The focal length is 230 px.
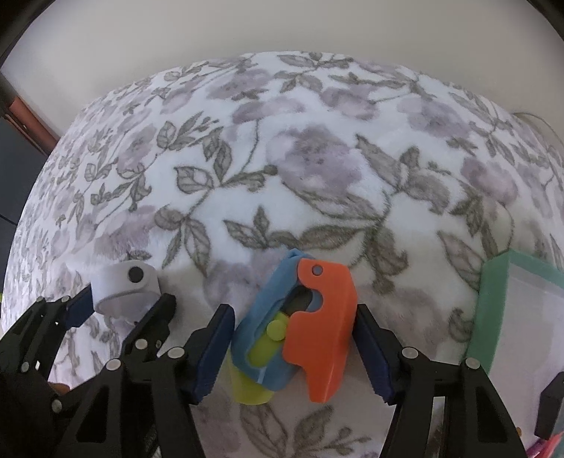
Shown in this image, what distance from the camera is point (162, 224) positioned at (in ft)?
0.530

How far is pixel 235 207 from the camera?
15.5cm

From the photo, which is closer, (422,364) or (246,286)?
(422,364)

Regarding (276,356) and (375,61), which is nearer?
(276,356)

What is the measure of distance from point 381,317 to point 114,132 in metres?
0.393

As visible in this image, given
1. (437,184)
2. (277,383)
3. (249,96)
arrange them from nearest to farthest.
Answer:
(277,383) → (437,184) → (249,96)

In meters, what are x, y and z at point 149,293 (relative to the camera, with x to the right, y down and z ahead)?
(-0.079, 0.037, 0.116)

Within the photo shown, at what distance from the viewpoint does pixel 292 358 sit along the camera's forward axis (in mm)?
94

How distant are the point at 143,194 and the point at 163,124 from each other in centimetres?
10.0

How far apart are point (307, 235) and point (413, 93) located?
0.635 ft

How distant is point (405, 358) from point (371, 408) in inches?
2.47

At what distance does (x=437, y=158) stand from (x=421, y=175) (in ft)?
0.097

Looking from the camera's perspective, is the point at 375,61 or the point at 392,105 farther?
the point at 375,61

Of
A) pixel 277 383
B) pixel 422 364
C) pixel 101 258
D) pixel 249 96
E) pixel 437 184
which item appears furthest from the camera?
pixel 249 96

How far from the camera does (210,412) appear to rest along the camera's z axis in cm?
10.4

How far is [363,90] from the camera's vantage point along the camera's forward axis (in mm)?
186

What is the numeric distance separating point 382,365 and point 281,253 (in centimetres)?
8.7

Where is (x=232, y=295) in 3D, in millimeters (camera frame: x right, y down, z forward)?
(-30, 40, 132)

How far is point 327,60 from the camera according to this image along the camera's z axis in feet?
0.718

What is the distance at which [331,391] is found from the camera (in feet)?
0.287

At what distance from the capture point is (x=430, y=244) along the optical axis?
0.401 ft

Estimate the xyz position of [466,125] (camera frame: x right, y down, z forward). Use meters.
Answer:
(0.180, -0.109, 0.154)

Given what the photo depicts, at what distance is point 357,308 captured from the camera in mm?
102
